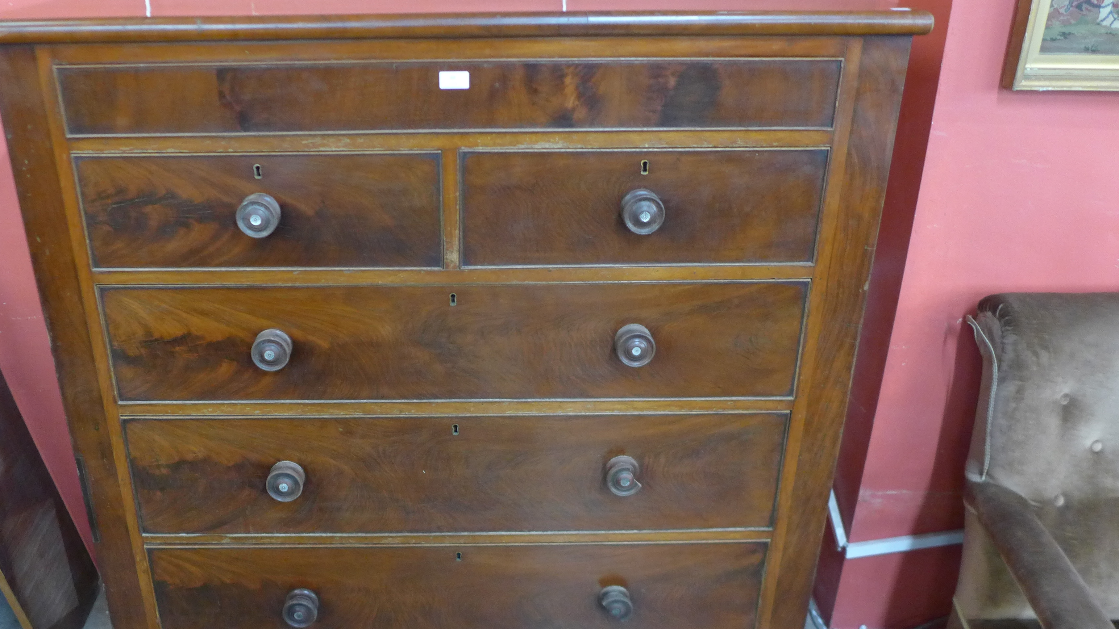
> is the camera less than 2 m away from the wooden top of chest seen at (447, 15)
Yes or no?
Yes
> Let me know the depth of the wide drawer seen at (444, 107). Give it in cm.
Its depth is about 156.4 cm.
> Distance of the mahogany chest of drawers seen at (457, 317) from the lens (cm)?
168.8 cm.
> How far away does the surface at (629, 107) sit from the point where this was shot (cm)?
About 156.8 cm from the camera.
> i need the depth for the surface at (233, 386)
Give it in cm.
Looks like 174.0 cm.
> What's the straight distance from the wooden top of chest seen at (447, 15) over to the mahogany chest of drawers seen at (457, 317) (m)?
Estimated: 0.414 m.
